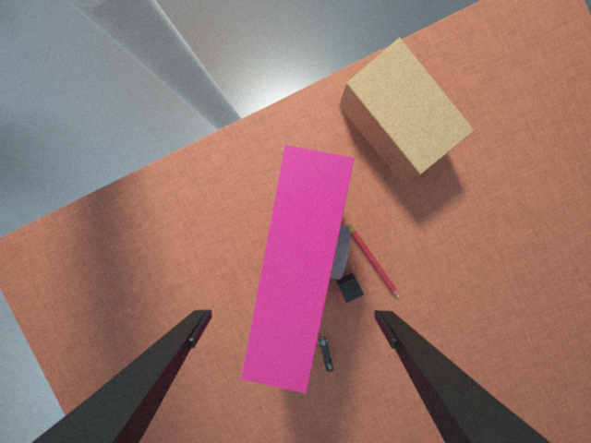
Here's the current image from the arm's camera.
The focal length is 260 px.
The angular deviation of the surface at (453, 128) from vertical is 90°.
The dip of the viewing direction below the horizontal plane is 86°.
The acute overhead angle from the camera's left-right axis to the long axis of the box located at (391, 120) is 50°.
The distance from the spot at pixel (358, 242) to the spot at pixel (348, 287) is 5.8 cm.
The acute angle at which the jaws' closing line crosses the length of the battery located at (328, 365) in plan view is 76°.
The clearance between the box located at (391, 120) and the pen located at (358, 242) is 8.3 cm.
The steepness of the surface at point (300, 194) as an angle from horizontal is 0°.
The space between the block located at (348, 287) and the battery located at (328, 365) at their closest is 5.9 cm.
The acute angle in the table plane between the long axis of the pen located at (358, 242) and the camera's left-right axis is 55°.
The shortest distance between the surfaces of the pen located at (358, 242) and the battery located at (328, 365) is 10.4 cm.
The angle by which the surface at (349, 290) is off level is 0°.
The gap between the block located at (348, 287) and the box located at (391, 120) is 13.3 cm.
